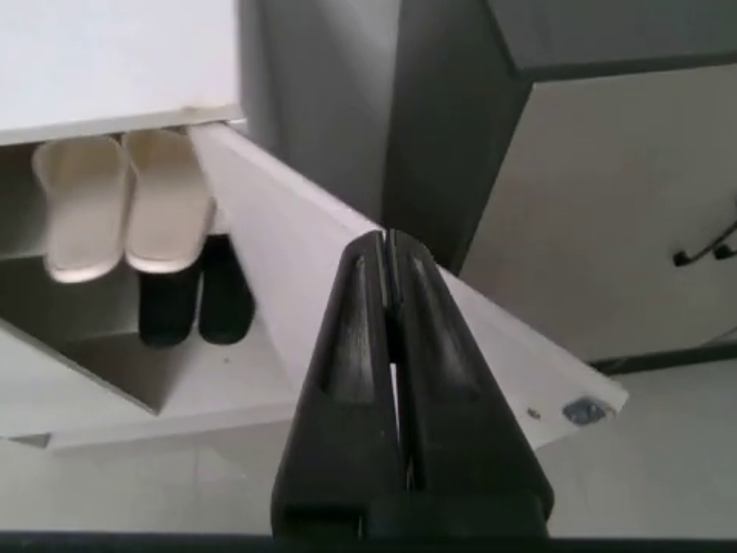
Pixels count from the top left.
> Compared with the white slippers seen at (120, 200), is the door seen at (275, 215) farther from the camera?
no
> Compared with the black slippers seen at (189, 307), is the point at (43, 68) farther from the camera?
no
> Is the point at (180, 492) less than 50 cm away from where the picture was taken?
no
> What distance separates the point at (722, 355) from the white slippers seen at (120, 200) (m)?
approx 1.272 m
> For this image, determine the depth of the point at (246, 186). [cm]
Around 32.4 cm.
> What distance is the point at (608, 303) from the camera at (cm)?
It's roughly 69.9 cm from the lens.
